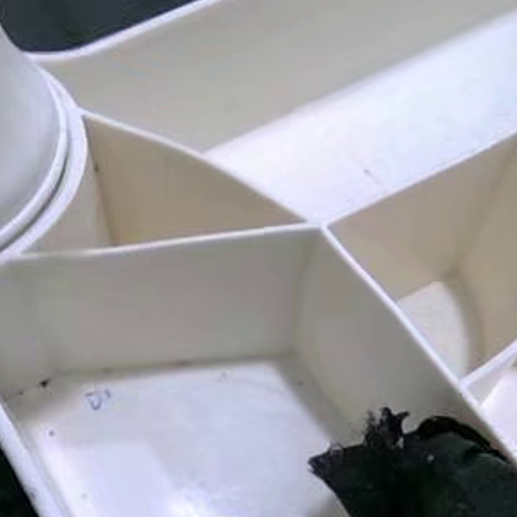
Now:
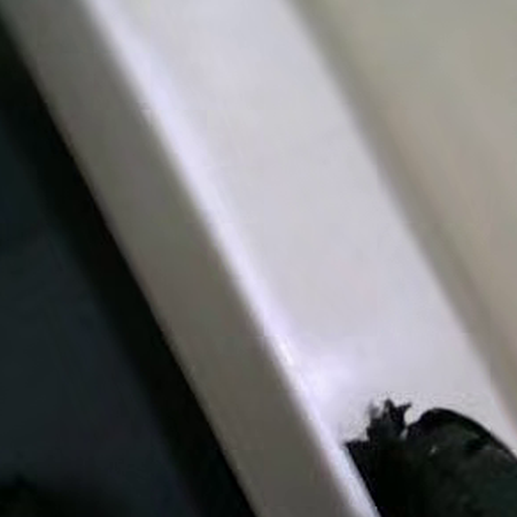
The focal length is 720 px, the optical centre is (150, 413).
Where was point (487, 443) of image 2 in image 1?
on the gripper
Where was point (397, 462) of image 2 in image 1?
on the gripper
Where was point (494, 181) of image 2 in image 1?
out of view
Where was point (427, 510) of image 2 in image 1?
on the gripper
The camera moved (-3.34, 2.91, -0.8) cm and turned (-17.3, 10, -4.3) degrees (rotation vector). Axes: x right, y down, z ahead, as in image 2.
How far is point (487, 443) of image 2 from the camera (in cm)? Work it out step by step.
Match in image 1: it moves with the camera, so can't triangulate
Estimated depth ≈ 8.4 cm
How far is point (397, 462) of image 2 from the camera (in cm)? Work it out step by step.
Match in image 1: it moves with the camera, so can't triangulate
Estimated depth ≈ 8.7 cm
